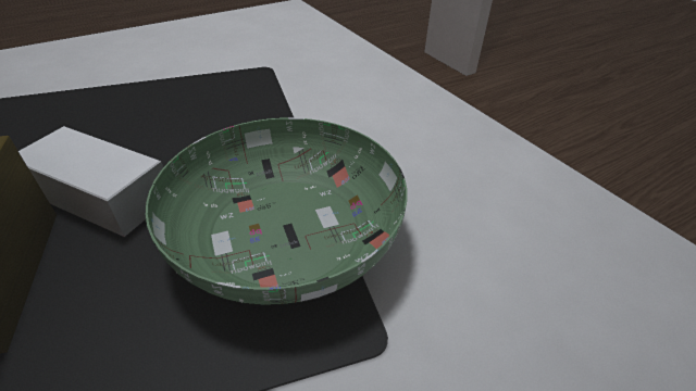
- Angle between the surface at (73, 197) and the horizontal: 90°
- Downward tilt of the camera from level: 42°
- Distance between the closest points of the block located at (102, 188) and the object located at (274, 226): 1.6 cm
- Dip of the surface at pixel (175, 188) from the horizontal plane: 64°
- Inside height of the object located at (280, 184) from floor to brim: 3.7 cm
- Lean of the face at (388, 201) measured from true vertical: 39°
